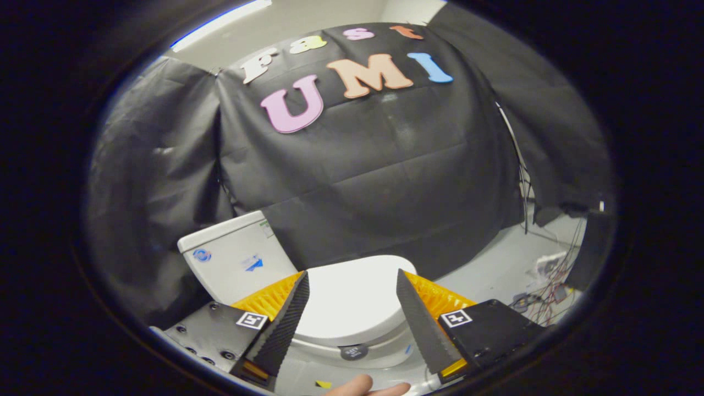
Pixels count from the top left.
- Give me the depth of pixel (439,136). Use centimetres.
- Roughly 64.1 centimetres.
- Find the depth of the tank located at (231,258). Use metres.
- Approximately 0.409 metres.
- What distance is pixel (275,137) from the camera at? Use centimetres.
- I'd estimate 70.6 centimetres.
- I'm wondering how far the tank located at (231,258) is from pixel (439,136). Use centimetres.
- Looks like 90.1 centimetres.
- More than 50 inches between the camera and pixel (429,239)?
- No
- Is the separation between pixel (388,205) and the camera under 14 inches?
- No
